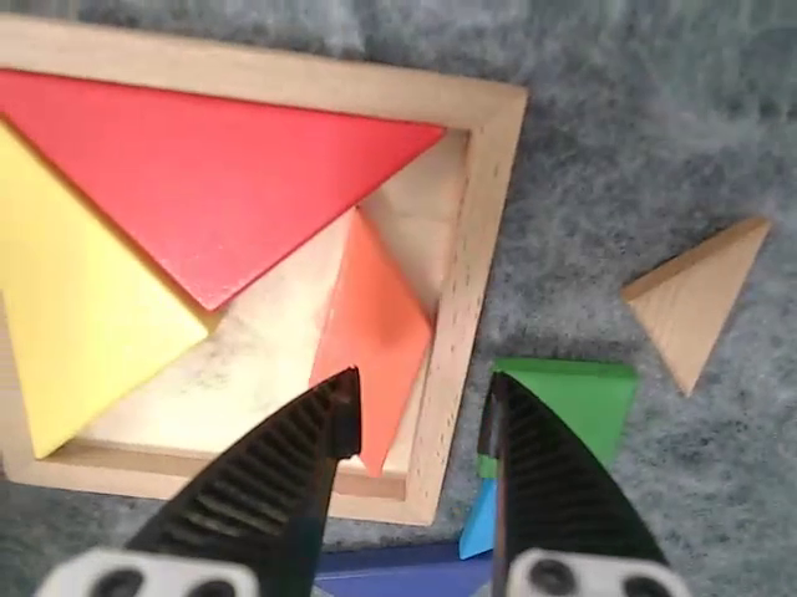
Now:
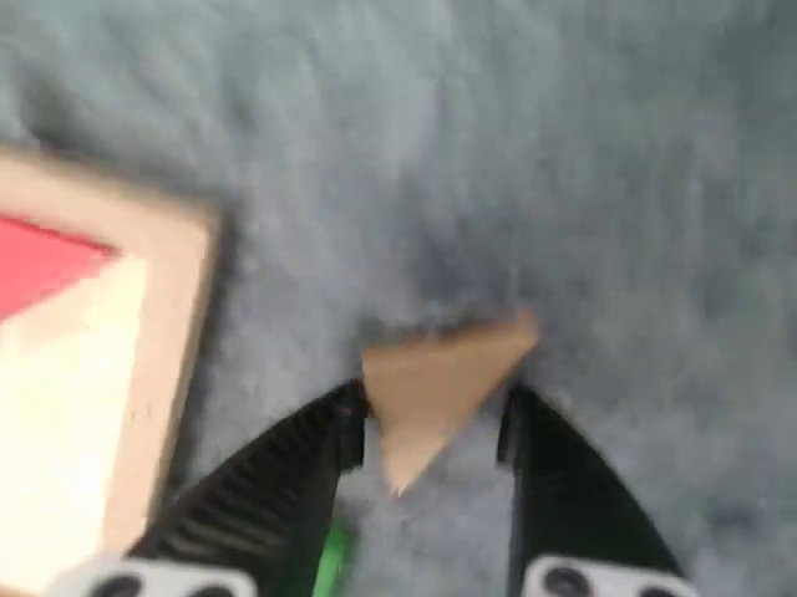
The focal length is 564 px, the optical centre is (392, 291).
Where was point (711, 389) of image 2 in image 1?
out of view
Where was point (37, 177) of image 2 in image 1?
[387, 77]
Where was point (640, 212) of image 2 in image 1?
out of view
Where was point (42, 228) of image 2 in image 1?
[389, 123]
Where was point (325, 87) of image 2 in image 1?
out of view
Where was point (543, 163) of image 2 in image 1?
out of view
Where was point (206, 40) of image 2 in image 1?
out of view
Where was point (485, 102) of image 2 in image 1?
out of view
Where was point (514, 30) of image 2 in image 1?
out of view
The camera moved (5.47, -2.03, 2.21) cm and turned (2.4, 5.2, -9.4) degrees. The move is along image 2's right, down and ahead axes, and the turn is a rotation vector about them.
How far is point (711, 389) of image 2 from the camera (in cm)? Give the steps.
Match in image 1: out of view, so can't triangulate
Depth ≈ 11.6 cm
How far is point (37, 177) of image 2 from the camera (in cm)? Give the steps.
Match in image 1: (387, 77)
Lens distortion: small
Corrected for the turn = (387, 77) rotated by (-2.4, -5.2, 9.4) degrees = (369, 101)
Shift in x = 369 - 37 = 332 px
Pixels from centre = 369 - 392 = -23 px
Depth = (focal length * move right - pixels from centre * move ahead) / shift = (564 * 5.47 - (-23) * 2.21) / 332 = (3085.08 - (-50.83)) / 332 = 3135.91 / 332 = 9.4 cm
